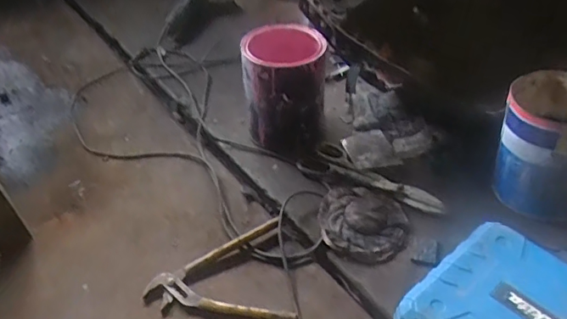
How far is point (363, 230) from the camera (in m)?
0.865
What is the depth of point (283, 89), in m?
0.945
